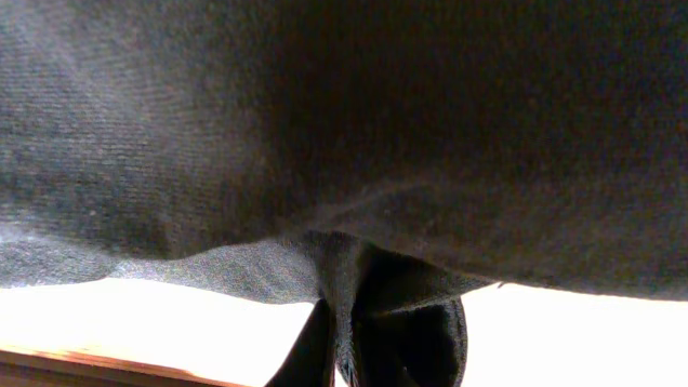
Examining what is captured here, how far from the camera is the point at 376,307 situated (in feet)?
0.310

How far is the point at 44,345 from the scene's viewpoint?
220mm

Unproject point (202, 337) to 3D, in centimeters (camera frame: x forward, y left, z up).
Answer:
(16.6, 6.7, -6.9)

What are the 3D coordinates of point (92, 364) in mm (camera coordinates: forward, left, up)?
(227, 164, -112)

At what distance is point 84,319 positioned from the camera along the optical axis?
0.575 feet

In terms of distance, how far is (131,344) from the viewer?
0.191 metres

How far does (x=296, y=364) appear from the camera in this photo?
0.061 m

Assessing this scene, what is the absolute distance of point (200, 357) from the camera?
186 mm

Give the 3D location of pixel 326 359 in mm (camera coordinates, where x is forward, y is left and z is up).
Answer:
(64, 3, -30)

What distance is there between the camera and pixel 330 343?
70 mm

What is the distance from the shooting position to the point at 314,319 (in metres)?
0.079

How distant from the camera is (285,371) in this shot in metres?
0.059
